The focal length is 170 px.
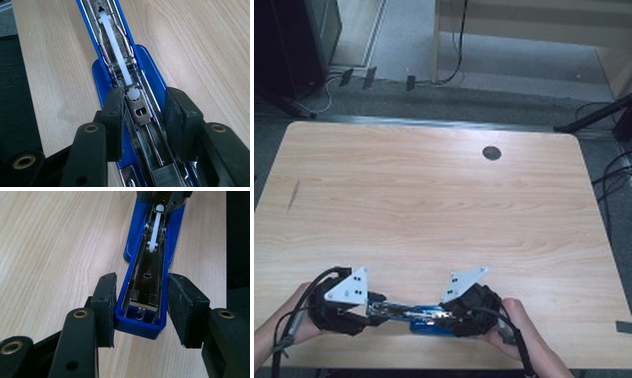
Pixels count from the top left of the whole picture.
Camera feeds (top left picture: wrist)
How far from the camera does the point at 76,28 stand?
0.164 metres

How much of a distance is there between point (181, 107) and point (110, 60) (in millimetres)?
52

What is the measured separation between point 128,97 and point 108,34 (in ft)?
0.121

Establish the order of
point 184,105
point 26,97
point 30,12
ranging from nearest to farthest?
1. point 184,105
2. point 30,12
3. point 26,97

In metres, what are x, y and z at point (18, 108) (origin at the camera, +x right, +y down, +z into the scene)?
(-0.127, 0.017, 0.206)

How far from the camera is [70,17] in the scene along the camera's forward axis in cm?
16.9

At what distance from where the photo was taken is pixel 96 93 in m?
0.143

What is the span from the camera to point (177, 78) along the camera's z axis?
0.137m

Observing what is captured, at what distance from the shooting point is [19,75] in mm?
210

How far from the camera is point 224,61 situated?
136mm

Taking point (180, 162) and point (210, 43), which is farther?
point (210, 43)

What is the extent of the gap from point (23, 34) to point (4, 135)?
0.397 ft

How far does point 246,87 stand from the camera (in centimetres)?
12.8

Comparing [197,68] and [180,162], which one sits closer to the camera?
[180,162]

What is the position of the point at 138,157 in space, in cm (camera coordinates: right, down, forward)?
(0.9, 4.2, 11.0)

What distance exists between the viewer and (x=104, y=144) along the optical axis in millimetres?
61

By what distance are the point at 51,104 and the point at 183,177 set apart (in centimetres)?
11.5
